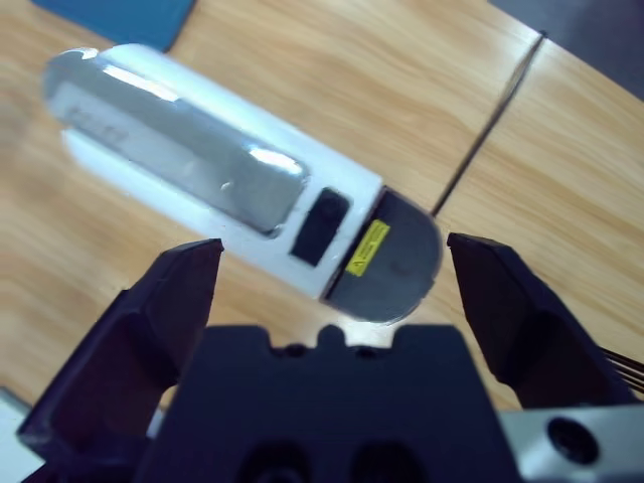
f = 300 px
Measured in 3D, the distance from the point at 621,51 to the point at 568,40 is 8.9 centimetres.
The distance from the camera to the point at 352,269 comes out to 23.1 centimetres.
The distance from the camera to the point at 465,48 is 38.0 centimetres.
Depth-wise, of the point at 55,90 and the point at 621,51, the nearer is the point at 55,90.
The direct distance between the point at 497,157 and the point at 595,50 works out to 21.2 centimetres.
